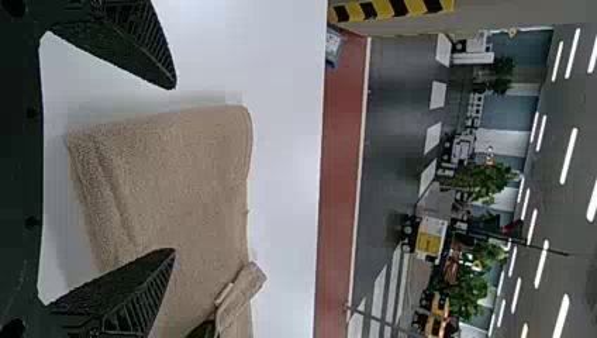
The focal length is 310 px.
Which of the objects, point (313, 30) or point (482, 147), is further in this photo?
point (482, 147)

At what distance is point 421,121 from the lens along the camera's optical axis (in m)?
5.55

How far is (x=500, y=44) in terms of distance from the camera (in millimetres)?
12176

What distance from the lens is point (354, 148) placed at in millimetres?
3065

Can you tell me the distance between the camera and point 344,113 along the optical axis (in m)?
2.75

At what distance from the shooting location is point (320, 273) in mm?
2867

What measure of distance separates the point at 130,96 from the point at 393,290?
5.96 metres

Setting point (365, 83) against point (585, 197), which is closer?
point (365, 83)

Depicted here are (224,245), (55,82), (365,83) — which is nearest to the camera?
(55,82)

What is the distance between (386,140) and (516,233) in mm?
3596

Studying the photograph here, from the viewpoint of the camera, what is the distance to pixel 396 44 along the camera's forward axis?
12.083 ft

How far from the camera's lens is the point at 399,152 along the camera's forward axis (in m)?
4.56

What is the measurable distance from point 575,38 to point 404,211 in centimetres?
716.4

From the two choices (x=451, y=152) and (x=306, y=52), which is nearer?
(x=306, y=52)

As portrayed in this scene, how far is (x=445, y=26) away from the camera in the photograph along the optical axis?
2089mm

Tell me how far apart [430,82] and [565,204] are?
3795 millimetres

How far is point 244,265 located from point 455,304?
10240mm

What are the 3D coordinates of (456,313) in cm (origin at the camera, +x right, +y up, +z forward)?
(459.6, -423.3, 877.7)

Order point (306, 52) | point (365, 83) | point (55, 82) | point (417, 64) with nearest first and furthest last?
point (55, 82)
point (306, 52)
point (365, 83)
point (417, 64)

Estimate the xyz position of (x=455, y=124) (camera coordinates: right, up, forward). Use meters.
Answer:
(5.117, 1.408, 9.902)

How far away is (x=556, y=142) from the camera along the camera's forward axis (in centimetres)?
777.2

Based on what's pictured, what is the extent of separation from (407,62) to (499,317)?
385.75 inches

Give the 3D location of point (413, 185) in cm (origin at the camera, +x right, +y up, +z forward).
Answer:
(216.3, -33.0, 574.9)
